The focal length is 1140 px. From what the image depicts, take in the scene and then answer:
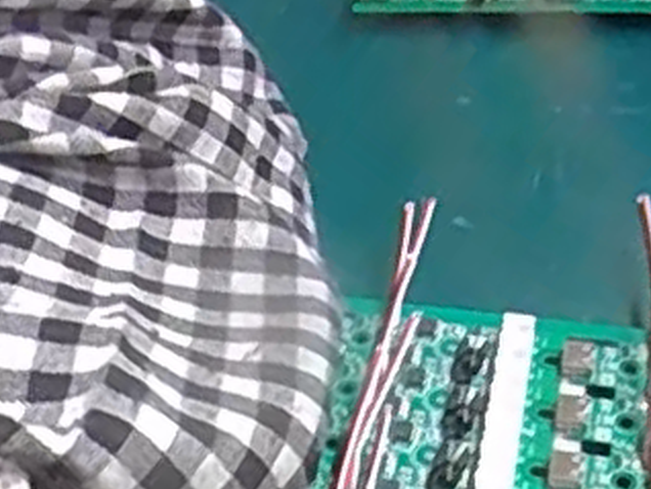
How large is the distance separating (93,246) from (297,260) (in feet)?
0.131

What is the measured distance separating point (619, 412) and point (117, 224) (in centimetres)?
11.6

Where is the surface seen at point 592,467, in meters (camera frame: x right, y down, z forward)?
(0.057, 0.047, 0.241)

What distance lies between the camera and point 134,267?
8.58 inches

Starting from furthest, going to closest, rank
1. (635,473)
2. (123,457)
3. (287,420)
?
(635,473), (287,420), (123,457)

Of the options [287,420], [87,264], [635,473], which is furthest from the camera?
[635,473]

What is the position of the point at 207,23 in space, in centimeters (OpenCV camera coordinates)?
(-3.0, -5.6, 29.0)

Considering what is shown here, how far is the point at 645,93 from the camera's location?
347mm

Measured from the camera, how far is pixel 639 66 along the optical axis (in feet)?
1.171

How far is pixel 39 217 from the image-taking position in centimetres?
21.3

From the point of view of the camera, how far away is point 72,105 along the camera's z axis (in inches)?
9.19

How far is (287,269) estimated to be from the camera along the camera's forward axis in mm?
223

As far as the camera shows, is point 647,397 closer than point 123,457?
No

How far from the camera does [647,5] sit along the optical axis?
14.49 inches

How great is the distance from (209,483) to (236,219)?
0.067 meters

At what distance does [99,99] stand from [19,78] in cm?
1.8

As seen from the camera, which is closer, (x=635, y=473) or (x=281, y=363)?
(x=281, y=363)

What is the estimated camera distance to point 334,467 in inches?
9.76

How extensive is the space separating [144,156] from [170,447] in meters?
0.077

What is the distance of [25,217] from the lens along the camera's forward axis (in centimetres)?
21.2

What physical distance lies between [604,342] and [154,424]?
5.25 inches

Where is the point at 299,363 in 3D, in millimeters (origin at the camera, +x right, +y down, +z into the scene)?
(-5, 21, 201)
